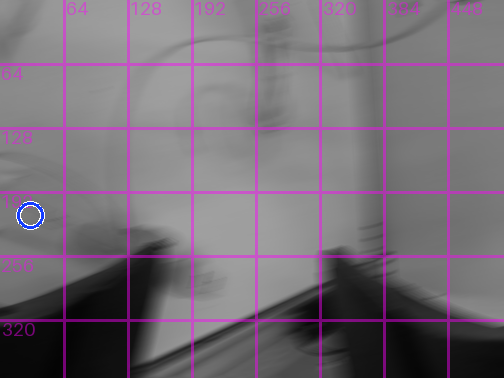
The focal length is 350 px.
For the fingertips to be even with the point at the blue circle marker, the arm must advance 3.2 inches.
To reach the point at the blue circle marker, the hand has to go left.
